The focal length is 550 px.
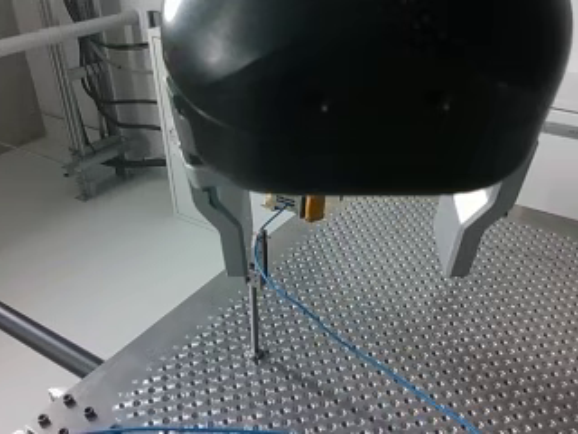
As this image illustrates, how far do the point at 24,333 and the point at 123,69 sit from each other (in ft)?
5.71

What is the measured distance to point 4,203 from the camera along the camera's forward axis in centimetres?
230.2

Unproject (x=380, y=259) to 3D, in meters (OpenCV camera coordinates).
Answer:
(0.129, 0.060, 0.769)

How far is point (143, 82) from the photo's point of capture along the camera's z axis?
223.9cm

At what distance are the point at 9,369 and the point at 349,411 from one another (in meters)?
1.35

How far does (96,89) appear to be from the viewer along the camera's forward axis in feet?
7.32

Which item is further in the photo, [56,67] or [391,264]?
[56,67]

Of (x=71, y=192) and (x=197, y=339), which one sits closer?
(x=197, y=339)

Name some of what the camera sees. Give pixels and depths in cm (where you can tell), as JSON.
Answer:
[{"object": "thin blue cable", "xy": [338, 337]}, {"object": "post", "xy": [253, 317], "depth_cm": 58.2}, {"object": "table", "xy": [566, 306], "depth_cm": 68.5}]

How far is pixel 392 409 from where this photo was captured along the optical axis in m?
0.55

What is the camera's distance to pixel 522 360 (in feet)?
1.98

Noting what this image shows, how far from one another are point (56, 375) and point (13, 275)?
50.7 centimetres

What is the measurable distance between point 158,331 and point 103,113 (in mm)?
1844

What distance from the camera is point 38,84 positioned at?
8.793 ft

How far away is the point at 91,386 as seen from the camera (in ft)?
1.88

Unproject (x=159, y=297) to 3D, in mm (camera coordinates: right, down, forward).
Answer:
(-417, 260, 1783)

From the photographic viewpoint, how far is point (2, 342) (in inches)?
65.41

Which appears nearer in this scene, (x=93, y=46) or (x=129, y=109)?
(x=93, y=46)
